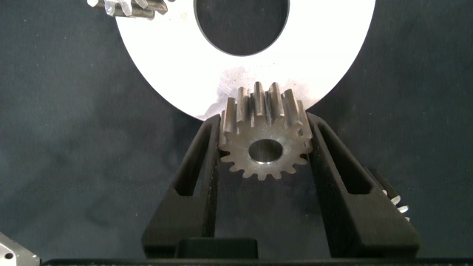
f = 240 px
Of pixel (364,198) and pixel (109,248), pixel (109,248) is lower.
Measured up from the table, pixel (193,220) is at 4 inches.
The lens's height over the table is 6 inches.
